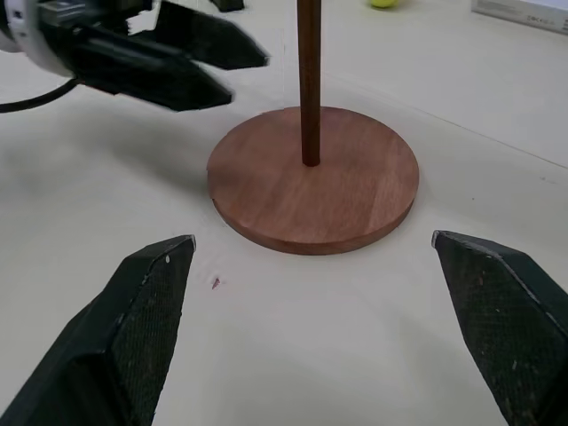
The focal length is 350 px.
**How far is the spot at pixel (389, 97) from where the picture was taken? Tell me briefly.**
It's 31.0cm away.

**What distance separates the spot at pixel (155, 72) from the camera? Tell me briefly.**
About 15.5cm.

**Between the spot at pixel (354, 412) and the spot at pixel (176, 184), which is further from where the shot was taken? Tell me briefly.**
The spot at pixel (176, 184) is the farther one.

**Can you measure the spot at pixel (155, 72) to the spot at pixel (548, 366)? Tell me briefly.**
Somewhere around 16.5cm.

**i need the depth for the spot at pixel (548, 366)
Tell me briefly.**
Close to 6.0cm.

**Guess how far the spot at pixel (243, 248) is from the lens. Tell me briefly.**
Somewhere near 20.6cm.

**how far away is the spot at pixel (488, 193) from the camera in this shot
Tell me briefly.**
The depth is 22.7cm.

